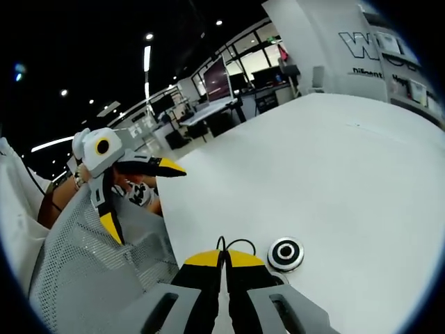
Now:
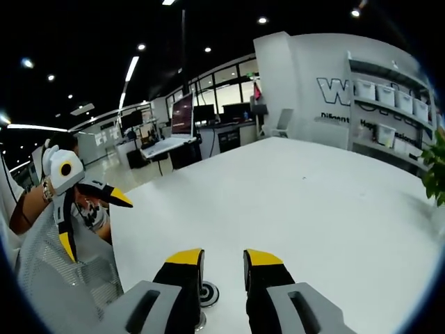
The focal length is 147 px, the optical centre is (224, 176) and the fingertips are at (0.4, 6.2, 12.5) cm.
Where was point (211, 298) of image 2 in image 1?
[296, 259]
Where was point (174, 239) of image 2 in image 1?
[231, 202]
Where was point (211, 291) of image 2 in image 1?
[297, 251]
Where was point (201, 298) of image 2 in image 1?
[282, 260]
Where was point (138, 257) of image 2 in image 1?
[193, 226]
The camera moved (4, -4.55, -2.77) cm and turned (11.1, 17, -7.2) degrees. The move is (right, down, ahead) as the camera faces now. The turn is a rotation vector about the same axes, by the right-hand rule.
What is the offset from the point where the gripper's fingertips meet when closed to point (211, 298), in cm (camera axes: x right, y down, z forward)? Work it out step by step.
Match in image 1: (296, 259)
Lens distortion: too large to triangulate
Depth by eye ≈ 15.2 cm
Right of the camera ≈ -1.7 cm
Down from the camera ≈ 16.7 cm
Offset = (right, down, depth) - fingertips = (-1.7, 16.7, 15.2) - (0.4, 6.2, 12.5) = (-2.1, 10.5, 2.7) cm
Between the fingers? no
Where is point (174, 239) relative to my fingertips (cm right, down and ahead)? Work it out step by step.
Match in image 1: (231, 202)
Lens distortion: too large to triangulate
Depth by eye ≈ 28.5 cm
Right of the camera ≈ -10.7 cm
Down from the camera ≈ 13.5 cm
Offset = (right, down, depth) - fingertips = (-10.7, 13.5, 28.5) - (0.4, 6.2, 12.5) = (-11.1, 7.3, 16.0) cm
Between the fingers? no
